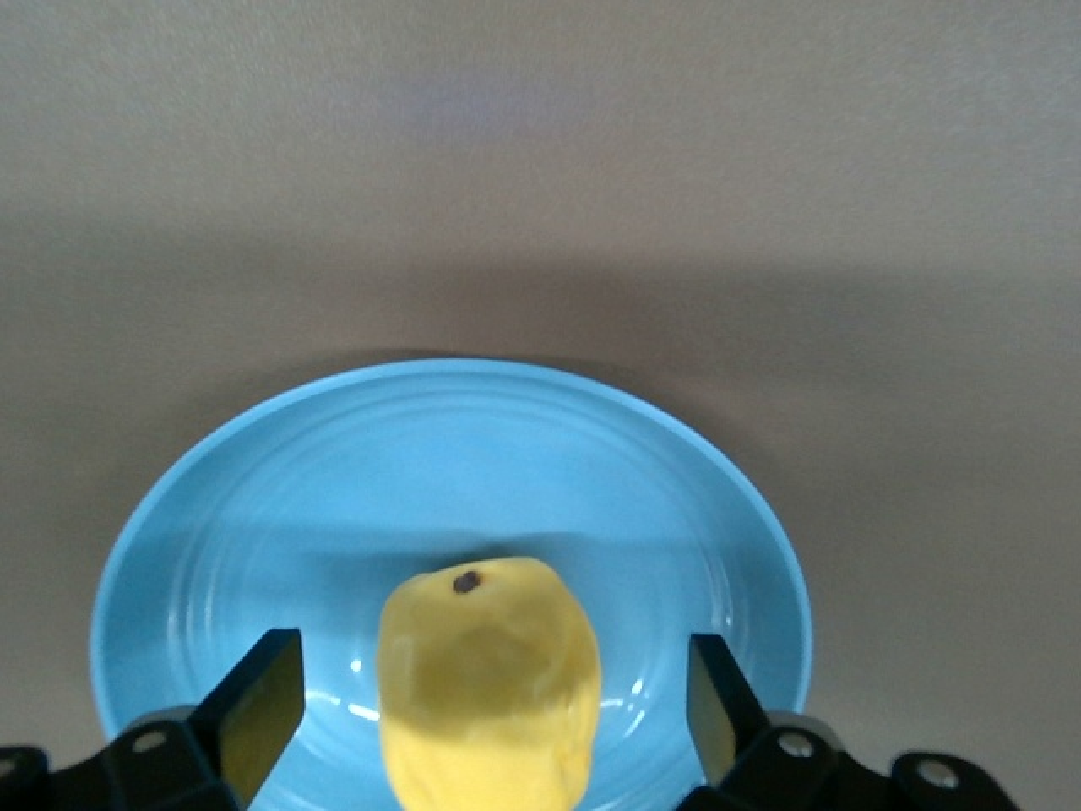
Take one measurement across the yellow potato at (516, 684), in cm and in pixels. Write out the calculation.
Real size ~ 5.6 cm
Edges: (379, 684), (600, 684)
Size in pixels = 600 - 379 = 221 px
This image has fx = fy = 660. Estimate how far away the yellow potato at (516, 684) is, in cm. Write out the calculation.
Depth = focal length * real size / size in pixels = 660 * 5.6 / 221 = 16.7 cm
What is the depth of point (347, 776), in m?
0.217
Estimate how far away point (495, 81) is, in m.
0.157
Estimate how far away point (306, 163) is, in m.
0.161
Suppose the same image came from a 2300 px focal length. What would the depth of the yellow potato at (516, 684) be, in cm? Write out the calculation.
Depth = focal length * real size / size in pixels = 2300 * 5.6 / 221 = 58.3 cm
